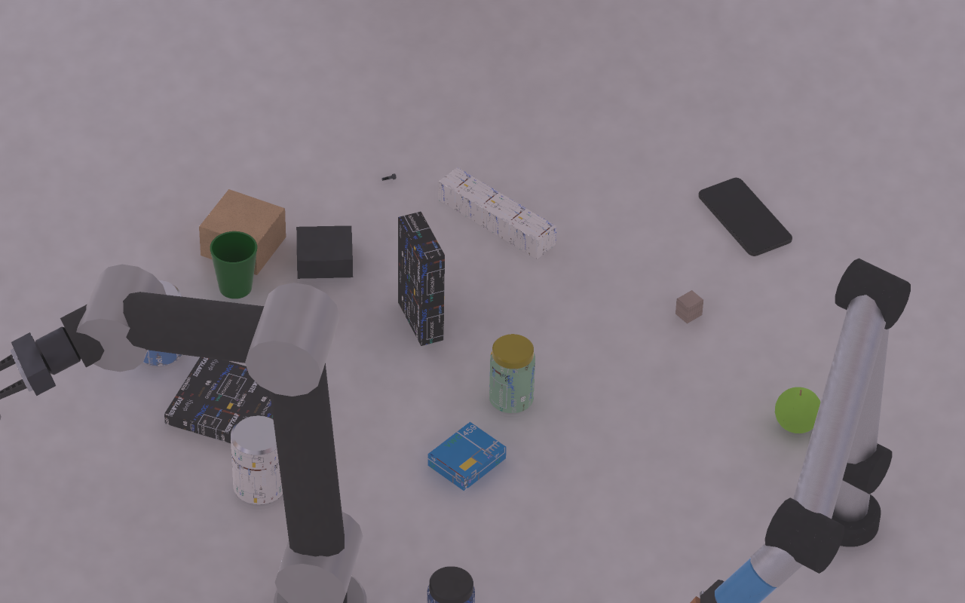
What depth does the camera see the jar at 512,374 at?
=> Roughly 4.52 meters.
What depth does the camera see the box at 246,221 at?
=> Roughly 4.77 meters.
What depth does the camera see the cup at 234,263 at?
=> Roughly 4.68 meters.
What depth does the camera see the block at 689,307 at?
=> Roughly 4.70 meters.
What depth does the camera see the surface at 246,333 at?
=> Roughly 3.95 meters.
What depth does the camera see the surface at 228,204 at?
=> Roughly 4.80 meters.
